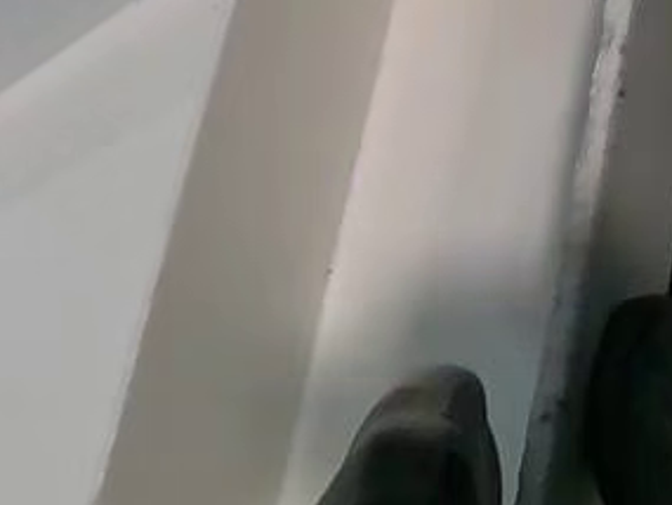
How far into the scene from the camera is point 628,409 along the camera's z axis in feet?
0.277

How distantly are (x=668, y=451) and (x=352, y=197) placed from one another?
82 mm

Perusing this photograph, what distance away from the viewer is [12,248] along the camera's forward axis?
0.663ft

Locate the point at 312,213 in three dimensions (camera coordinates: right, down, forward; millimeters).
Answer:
(-3, -6, 145)

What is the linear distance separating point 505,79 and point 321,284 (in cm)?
4.1

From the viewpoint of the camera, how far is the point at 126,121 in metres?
0.188

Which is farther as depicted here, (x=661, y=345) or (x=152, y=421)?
(x=152, y=421)

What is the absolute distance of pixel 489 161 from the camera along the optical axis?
136mm

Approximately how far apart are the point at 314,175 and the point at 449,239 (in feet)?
0.076

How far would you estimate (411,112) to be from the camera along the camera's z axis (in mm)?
148

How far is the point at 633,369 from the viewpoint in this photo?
87 mm

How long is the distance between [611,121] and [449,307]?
0.039 metres

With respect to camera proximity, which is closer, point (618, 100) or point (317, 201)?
point (618, 100)

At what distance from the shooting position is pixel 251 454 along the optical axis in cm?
13.3

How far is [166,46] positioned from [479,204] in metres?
0.077

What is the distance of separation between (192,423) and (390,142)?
0.174 ft

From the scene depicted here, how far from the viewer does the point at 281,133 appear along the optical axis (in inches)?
5.52

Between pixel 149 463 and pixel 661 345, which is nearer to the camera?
pixel 661 345

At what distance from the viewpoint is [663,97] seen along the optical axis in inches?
4.31

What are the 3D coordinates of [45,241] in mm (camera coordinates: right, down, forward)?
(-57, -2, 196)

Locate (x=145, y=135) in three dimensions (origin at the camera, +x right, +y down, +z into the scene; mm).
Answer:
(-35, -22, 183)
